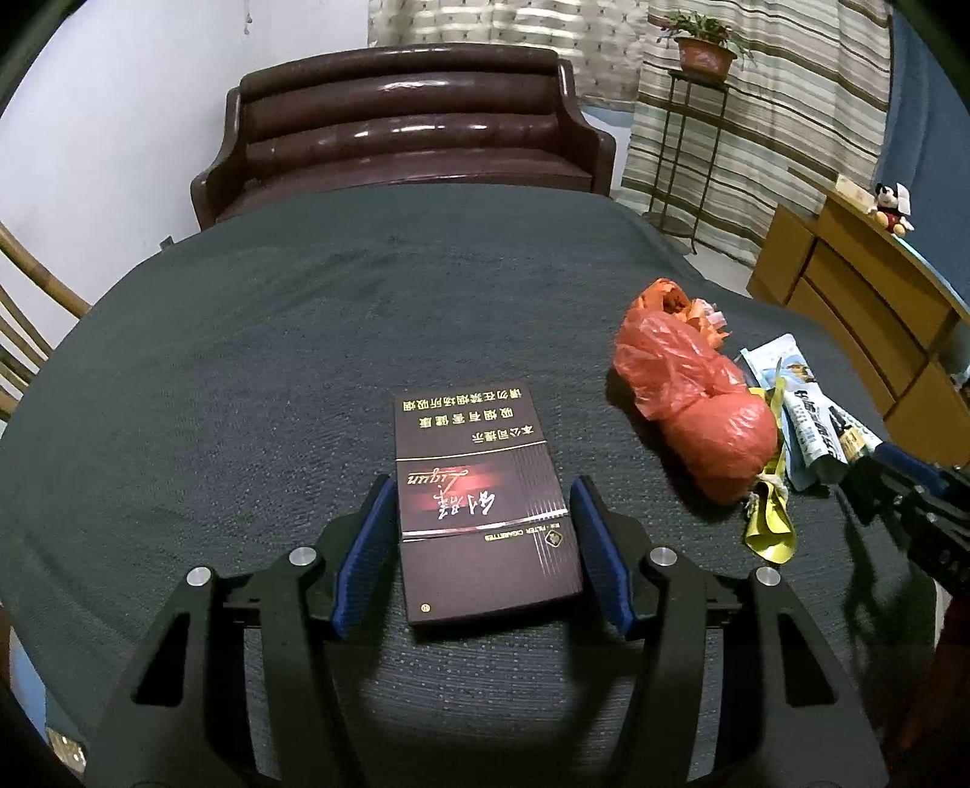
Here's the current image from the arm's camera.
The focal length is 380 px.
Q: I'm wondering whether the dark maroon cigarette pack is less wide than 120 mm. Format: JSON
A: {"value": true}
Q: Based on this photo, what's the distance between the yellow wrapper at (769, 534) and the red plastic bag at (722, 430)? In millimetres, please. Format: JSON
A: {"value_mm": 56}
